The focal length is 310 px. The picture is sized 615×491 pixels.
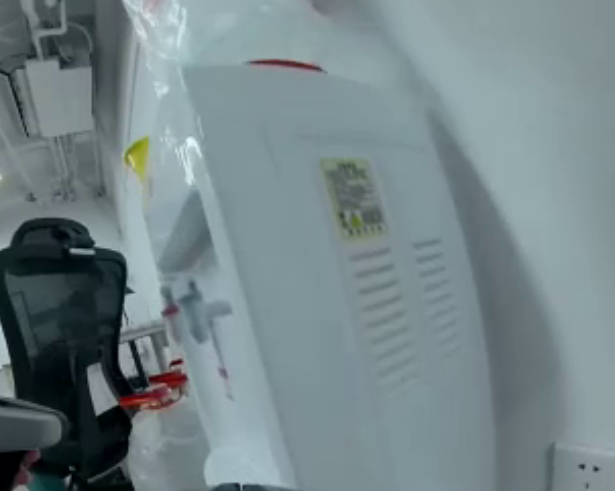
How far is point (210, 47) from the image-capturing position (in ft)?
1.16

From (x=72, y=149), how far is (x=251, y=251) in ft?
13.33

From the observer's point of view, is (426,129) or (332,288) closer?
(332,288)

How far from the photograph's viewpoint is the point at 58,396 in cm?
62.4

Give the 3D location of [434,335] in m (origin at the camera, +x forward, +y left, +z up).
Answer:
(0.282, -0.124, -0.080)

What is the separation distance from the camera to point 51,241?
0.72 m

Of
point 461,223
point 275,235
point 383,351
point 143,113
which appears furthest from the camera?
point 143,113

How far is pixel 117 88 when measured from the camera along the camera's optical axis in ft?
7.25

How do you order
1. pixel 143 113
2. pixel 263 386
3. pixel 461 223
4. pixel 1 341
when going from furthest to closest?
pixel 1 341, pixel 143 113, pixel 461 223, pixel 263 386

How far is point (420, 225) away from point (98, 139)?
383.4 cm

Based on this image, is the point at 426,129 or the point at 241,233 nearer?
the point at 241,233

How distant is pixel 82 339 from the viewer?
76.1 centimetres

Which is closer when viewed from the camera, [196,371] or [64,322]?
[196,371]

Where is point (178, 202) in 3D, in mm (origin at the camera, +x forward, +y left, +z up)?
(254, 108, 40)

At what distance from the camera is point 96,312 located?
83.7cm

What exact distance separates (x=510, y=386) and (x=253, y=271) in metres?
0.33

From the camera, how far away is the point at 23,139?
95.47 inches

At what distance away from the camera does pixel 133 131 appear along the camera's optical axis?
6.273 ft

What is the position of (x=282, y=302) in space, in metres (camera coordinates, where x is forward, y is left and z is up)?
(0.200, 0.016, -0.037)

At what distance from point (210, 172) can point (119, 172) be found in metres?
3.31

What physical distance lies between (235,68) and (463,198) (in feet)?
0.89

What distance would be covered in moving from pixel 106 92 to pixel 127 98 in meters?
0.86

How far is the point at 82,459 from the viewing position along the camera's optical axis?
0.57 metres
